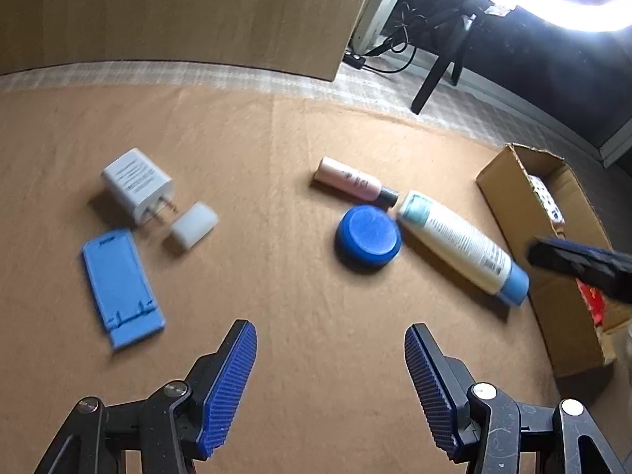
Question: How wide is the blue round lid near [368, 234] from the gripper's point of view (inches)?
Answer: ~1.9in

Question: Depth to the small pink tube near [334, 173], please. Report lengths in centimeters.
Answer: ~24.7cm

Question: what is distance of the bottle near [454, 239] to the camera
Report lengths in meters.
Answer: ~0.247m

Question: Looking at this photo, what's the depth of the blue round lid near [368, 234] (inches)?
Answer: ~9.1in

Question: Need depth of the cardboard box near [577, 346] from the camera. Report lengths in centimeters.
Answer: ~22.0cm

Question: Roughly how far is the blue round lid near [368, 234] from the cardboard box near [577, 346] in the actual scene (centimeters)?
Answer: ~23.3cm

